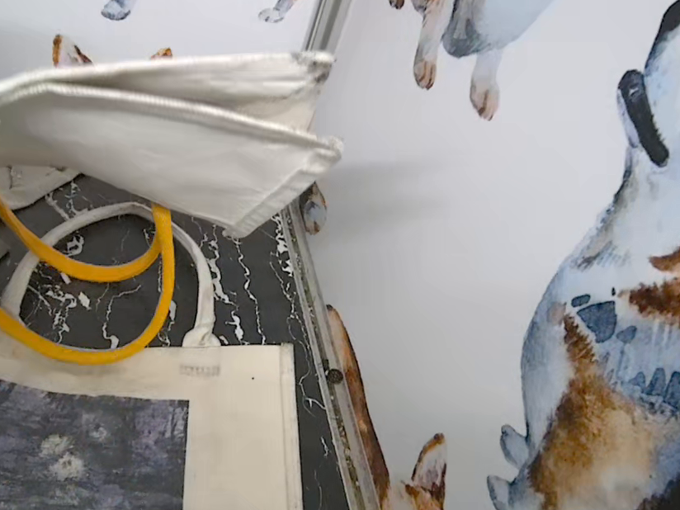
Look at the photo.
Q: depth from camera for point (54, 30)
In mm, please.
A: 651
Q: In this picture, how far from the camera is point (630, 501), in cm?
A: 31.2
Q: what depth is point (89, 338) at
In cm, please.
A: 50.3
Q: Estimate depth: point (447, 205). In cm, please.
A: 48.8
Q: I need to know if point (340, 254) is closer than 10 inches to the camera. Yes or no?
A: no
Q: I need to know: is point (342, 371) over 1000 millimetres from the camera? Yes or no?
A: no
